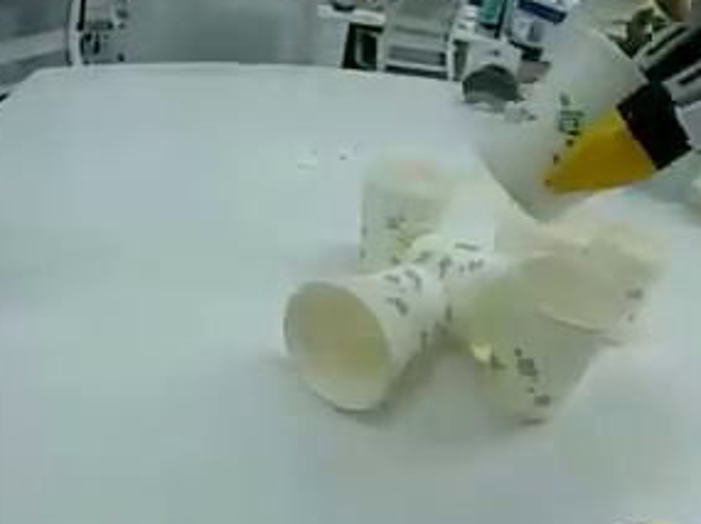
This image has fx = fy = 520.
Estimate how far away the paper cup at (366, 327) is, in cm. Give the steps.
Actual size ≈ 6.9 cm
Edges: (358, 276), (379, 402)
Apparent size = √((379 − 358)² + (402 − 276)²) = 128 px
Distance = focal length × actual size / apparent size = 520 × 6.9 / 128 = 28.0 cm
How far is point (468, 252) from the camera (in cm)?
34.5
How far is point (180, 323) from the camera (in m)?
0.317
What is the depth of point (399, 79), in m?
1.089
